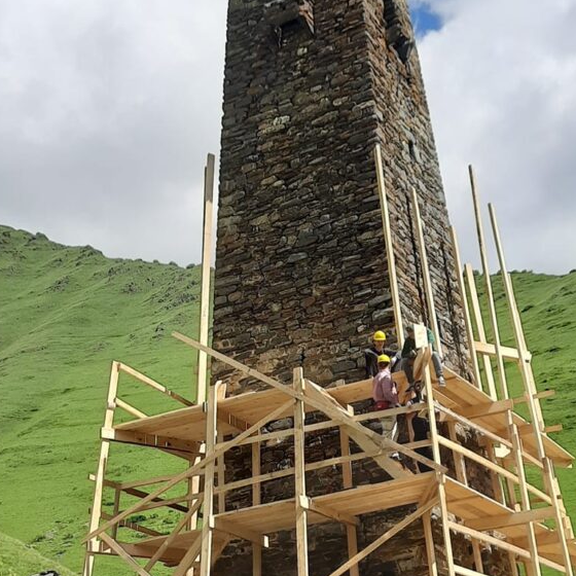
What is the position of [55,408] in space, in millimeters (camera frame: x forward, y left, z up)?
(56026, 14333, -7446)

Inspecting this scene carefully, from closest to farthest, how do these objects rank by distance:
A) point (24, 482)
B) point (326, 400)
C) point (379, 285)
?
point (326, 400)
point (379, 285)
point (24, 482)

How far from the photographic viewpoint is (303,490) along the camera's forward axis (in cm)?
1099

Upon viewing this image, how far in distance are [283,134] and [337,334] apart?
4124 mm

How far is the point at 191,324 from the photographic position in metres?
66.1

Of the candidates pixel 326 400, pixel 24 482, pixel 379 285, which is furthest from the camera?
pixel 24 482

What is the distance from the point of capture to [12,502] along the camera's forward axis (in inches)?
1574

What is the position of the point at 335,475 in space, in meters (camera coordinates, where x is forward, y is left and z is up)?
(12.56, -0.67, -2.61)

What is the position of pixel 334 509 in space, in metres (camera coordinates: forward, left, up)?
(11.61, -0.60, -2.86)

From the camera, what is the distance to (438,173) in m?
17.5

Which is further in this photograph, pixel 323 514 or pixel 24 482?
pixel 24 482

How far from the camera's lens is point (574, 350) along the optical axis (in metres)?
46.7

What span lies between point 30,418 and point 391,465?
47.9 m

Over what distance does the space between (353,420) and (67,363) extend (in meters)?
58.4

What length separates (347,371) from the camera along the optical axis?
13.2 meters

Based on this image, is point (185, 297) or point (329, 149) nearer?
point (329, 149)

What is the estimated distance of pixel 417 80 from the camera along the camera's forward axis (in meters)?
18.0

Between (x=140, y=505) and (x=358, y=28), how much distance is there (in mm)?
8867

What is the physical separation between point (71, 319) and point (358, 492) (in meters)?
70.2

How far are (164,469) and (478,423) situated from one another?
92.8ft

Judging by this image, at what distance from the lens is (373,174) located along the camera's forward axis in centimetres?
1476

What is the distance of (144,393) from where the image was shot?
53104mm

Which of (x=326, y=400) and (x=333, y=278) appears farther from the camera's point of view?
(x=333, y=278)
